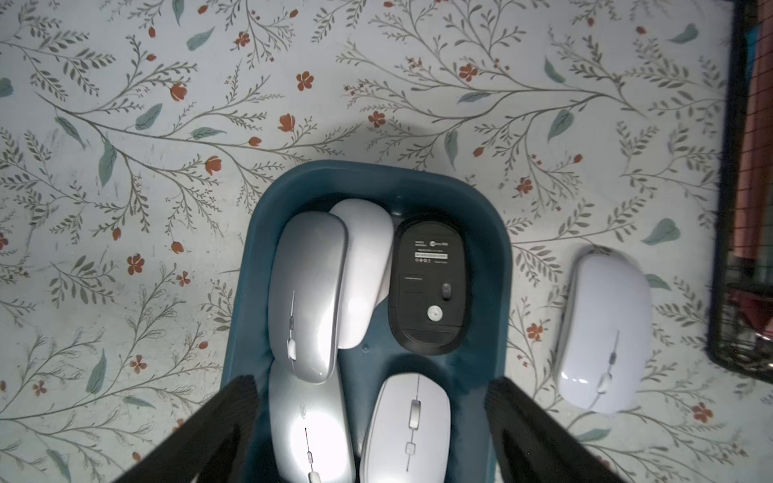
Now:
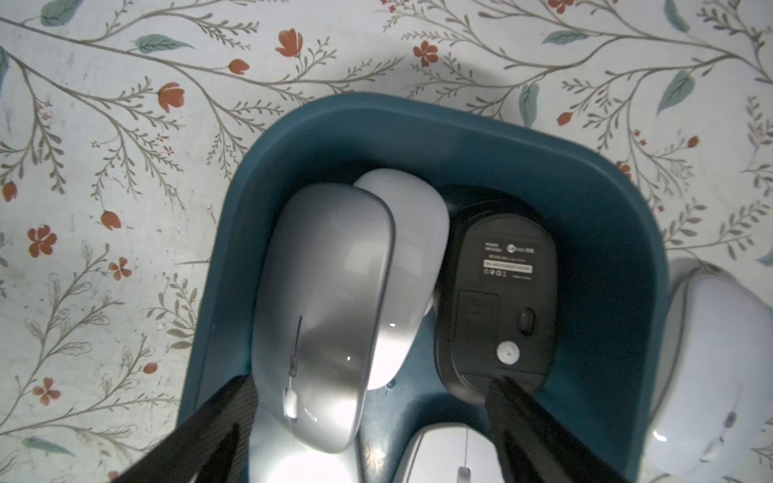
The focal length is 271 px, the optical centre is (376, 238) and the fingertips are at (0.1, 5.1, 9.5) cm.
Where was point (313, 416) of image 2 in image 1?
[305, 355]
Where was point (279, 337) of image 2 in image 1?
[283, 309]
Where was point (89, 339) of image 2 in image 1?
[164, 327]
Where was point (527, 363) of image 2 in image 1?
[448, 319]
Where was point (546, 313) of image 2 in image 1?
[459, 284]
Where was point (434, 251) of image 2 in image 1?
[381, 249]
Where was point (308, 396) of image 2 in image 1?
[302, 342]
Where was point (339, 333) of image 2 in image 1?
[317, 302]
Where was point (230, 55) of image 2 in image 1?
[249, 134]
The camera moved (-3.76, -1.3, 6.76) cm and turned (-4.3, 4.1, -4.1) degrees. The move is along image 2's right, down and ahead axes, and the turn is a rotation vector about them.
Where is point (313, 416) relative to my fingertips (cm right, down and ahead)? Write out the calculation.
In image 1: (305, 355)
Lens distortion: small
Corrected for the turn = (305, 355) rotated by (4.3, -4.1, 4.1) degrees = (279, 328)
Disparity in y = 328 - 416 = -88 px
Pixels from centre = 328 - 238 = 90 px
Depth = (focal length * move down - pixels from centre * move ahead) / disparity = (271 * (-1.3) - 90 * 6.76) / (-88) = (-352.3 - 608.4) / (-88) = -960.7 / (-88) = 10.9 cm
Right of the camera ~ -2.6 cm
Down from the camera ~ 6.7 cm
Offset = (right, down, depth) - fingertips = (-2.6, 6.7, 10.9) - (0.1, 5.1, 9.5) = (-2.7, 1.6, 1.4) cm
Would the fingertips close on that exact spot? no
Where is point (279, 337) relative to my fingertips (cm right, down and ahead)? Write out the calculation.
In image 1: (283, 309)
Lens distortion: small
Corrected for the turn = (283, 309) rotated by (4.3, -4.1, 4.1) degrees = (258, 282)
Disparity in y = 282 - 337 = -55 px
Pixels from centre = 282 - 238 = 44 px
Depth = (focal length * move down - pixels from centre * move ahead) / disparity = (271 * (-1.3) - 44 * 6.76) / (-55) = (-352.3 - 297.44) / (-55) = -649.74 / (-55) = 11.8 cm
Right of the camera ~ -4.2 cm
Down from the camera ~ 4.0 cm
Offset = (right, down, depth) - fingertips = (-4.2, 4.0, 11.8) - (0.1, 5.1, 9.5) = (-4.3, -1.1, 2.3) cm
Would the fingertips close on that exact spot? no
